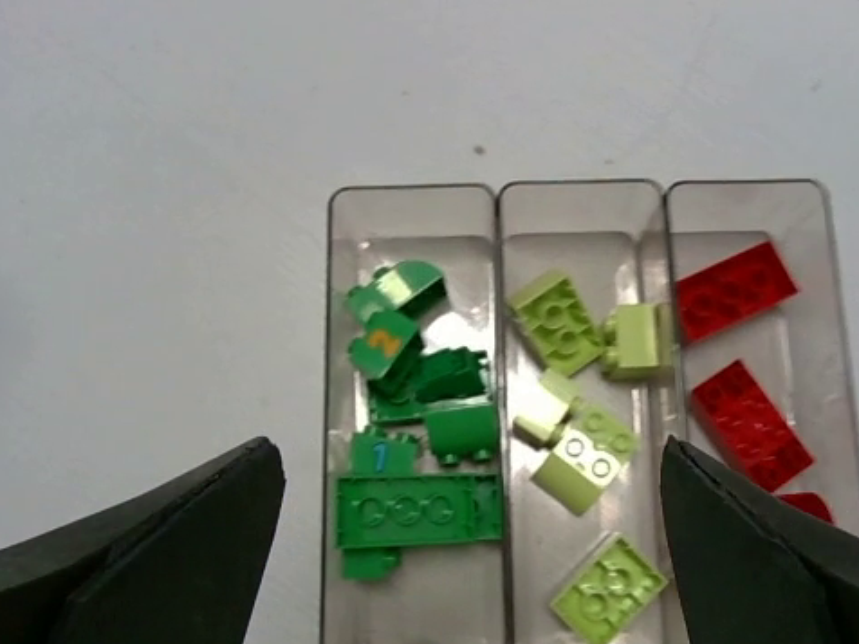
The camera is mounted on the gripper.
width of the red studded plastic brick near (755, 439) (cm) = 3.4
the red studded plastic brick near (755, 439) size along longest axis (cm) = 6.2
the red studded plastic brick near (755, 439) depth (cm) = 34.7
